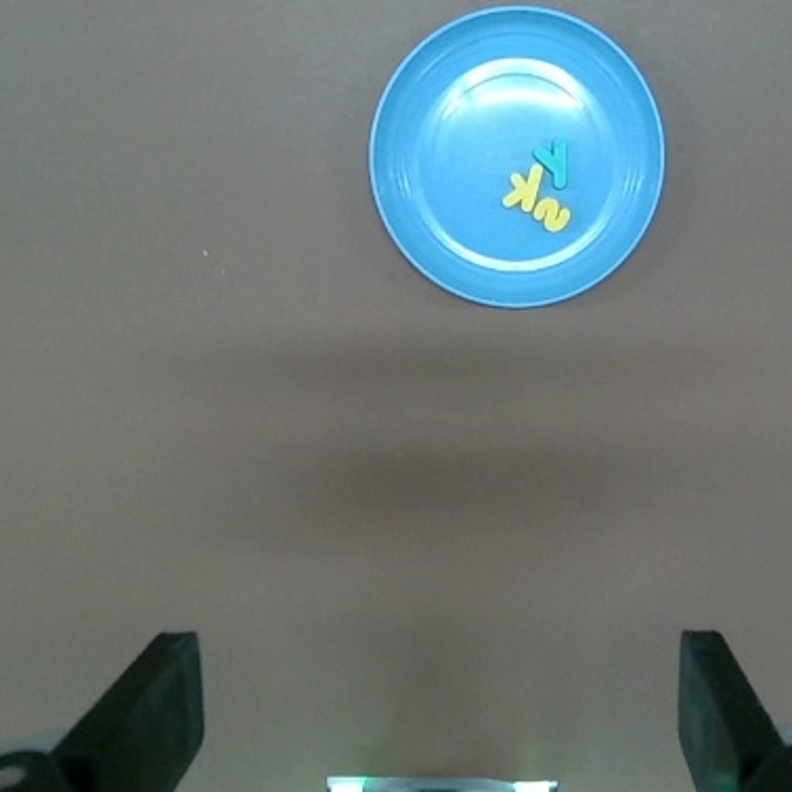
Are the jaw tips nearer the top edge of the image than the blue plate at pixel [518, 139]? No.
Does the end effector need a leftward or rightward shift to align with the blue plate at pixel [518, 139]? Should be right.
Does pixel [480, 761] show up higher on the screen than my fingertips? No.
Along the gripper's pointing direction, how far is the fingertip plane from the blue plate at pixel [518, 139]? 0.409m or so.
